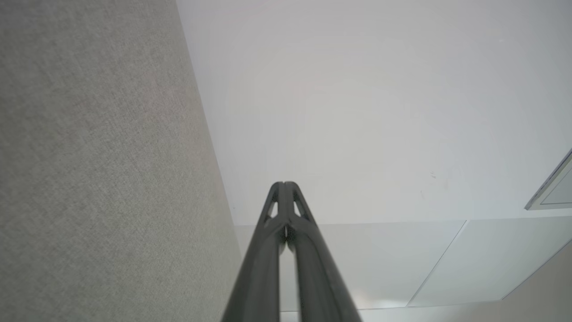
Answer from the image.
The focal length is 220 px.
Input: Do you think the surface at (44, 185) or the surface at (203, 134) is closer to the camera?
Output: surface at (44, 185)
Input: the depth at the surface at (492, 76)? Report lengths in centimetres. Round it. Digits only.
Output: 46
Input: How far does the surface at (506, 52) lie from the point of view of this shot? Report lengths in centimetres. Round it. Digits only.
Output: 43
